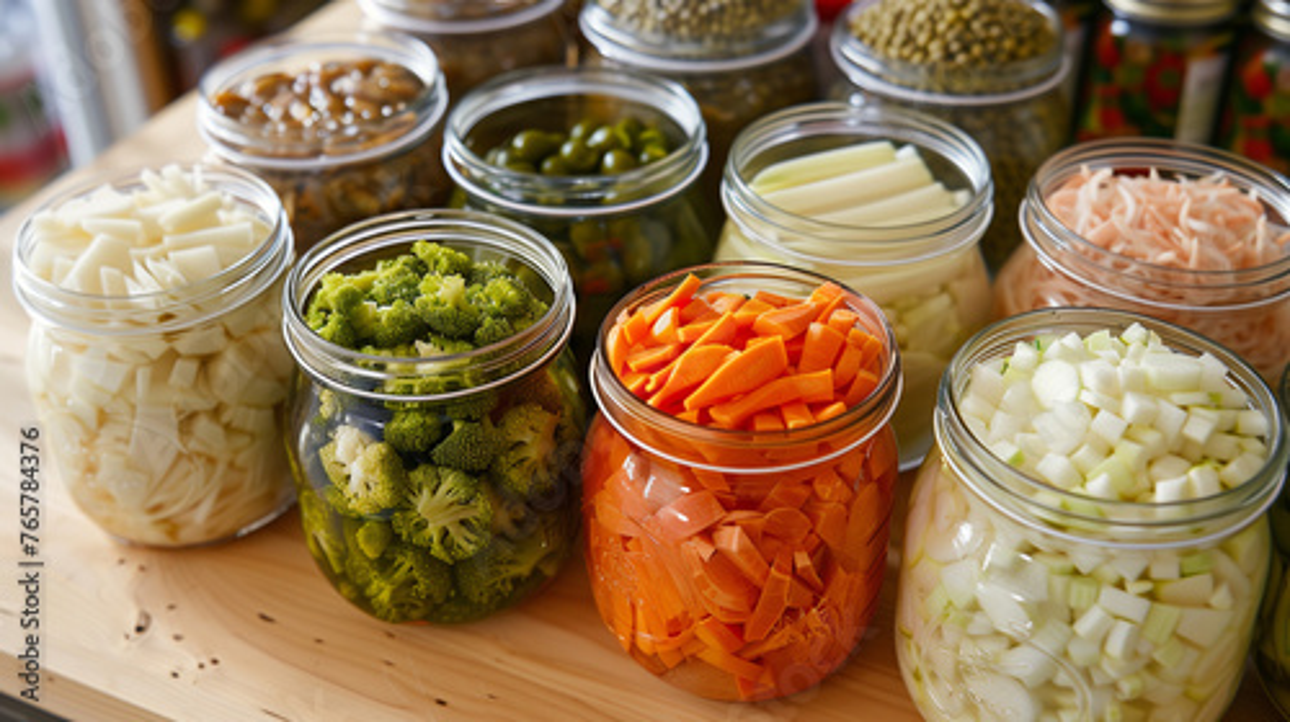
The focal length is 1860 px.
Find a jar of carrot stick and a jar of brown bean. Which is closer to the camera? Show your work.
Jar of carrot stick: pixel (739, 475), depth ≈ 61.8 cm
Jar of brown bean: pixel (331, 125), depth ≈ 75.6 cm
Depths: 61.8 < 75.6
Closer: jar of carrot stick
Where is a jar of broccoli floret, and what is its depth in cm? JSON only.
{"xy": [434, 411], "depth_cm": 64.2}
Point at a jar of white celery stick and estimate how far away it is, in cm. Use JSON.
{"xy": [161, 351], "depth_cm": 68.0}
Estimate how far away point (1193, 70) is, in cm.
81.9
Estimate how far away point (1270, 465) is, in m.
0.59
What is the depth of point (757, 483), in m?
0.62
